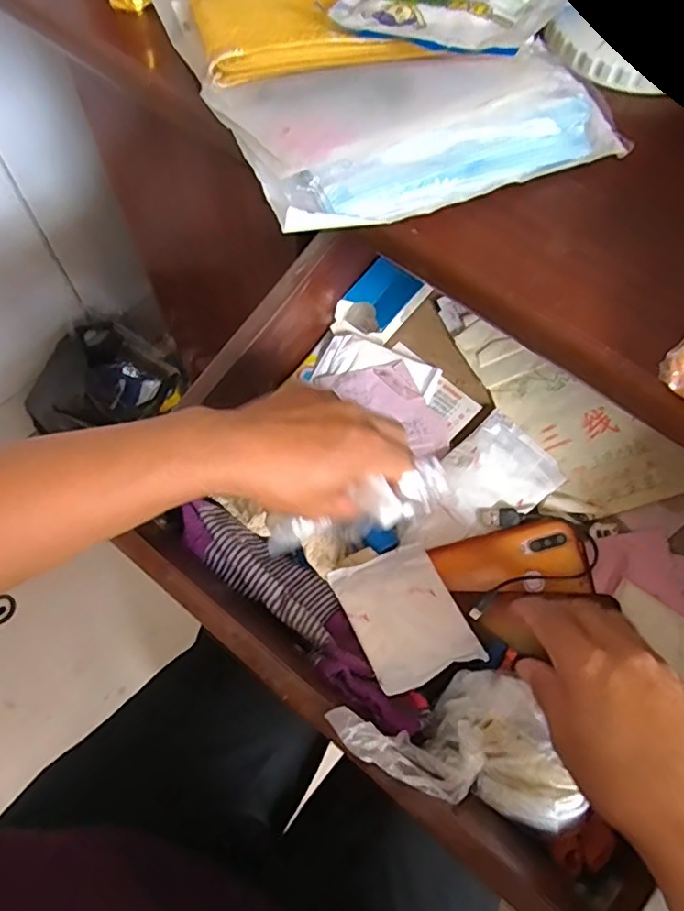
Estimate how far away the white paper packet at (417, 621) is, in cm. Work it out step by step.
Edge pixels: (377, 556), (437, 676)
Physical size ≈ 8.9 cm
Size in pixels = √((437 - 377)² + (676 - 556)²) = 134 px
Focal length ≈ 570 px
Depth = focal length · physical size / size in pixels = 570 · 8.9 / 134 = 37.9 cm
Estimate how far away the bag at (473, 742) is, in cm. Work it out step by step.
Edge pixels: (326, 715), (582, 793)
Physical size ≈ 15.1 cm
Size in pixels = √((582 - 326)² + (793 - 715)²) = 268 px
Depth = focal length · physical size / size in pixels = 570 · 15.1 / 268 = 32.1 cm
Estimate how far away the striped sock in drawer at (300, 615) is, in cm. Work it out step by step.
Edge pixels: (193, 503), (421, 730)
Physical size ≈ 21.0 cm
Size in pixels = √((421 - 193)² + (730 - 503)²) = 322 px
Depth = focal length · physical size / size in pixels = 570 · 21.0 / 322 = 37.2 cm
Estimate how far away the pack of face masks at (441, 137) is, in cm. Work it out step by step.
Edge pixels: (246, 159), (609, 112)
Physical size ≈ 20.7 cm
Size in pixels = √((609 - 246)² + (159 - 112)²) = 366 px
Depth = focal length · physical size / size in pixels = 570 · 20.7 / 366 = 32.2 cm
